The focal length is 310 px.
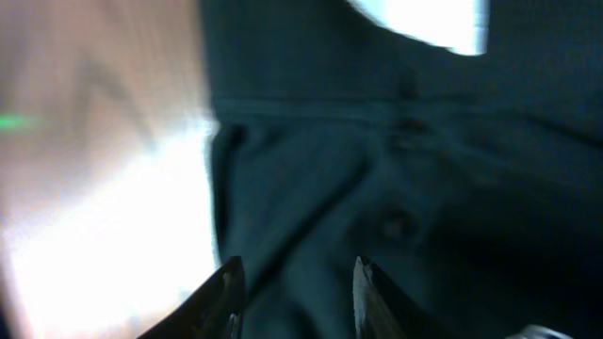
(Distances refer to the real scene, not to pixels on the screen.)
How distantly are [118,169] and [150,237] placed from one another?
0.154 feet

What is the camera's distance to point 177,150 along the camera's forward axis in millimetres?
173

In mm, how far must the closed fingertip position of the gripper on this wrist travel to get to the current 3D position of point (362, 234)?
50

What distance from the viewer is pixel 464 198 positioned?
12.2 centimetres

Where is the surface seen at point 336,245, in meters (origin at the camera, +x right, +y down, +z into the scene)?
(0.017, 0.035, 0.140)

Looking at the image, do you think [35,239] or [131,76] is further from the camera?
[35,239]

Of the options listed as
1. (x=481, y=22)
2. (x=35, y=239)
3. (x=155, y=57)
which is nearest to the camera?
(x=481, y=22)

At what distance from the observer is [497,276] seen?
121 mm

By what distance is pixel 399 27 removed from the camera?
0.403 ft

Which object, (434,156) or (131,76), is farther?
(131,76)

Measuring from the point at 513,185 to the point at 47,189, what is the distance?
0.277 m

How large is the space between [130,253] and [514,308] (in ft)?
0.678

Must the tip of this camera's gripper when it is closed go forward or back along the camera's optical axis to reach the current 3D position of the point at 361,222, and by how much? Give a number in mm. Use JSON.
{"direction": "forward", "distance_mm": 40}

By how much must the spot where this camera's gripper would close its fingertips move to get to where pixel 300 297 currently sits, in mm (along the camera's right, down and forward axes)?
(1, 27, 51)

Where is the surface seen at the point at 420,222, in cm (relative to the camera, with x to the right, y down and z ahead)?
(5.1, 2.3, 12.7)

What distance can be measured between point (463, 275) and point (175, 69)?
0.568 feet

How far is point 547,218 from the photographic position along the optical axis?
0.372ft

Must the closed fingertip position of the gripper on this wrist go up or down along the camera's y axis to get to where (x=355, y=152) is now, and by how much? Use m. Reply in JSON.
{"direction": "up", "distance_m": 0.042}

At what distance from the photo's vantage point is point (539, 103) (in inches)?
4.40

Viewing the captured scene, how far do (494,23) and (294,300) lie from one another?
0.473 ft

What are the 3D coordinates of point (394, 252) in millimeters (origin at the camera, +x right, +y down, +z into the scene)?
(41, 36, 131)

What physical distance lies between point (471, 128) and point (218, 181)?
0.385ft

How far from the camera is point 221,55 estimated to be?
146 mm

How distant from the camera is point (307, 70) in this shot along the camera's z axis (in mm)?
136

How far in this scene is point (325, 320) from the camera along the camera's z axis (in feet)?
0.472

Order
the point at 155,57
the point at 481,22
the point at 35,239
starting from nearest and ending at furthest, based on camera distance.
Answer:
the point at 481,22, the point at 155,57, the point at 35,239

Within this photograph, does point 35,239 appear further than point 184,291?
Yes
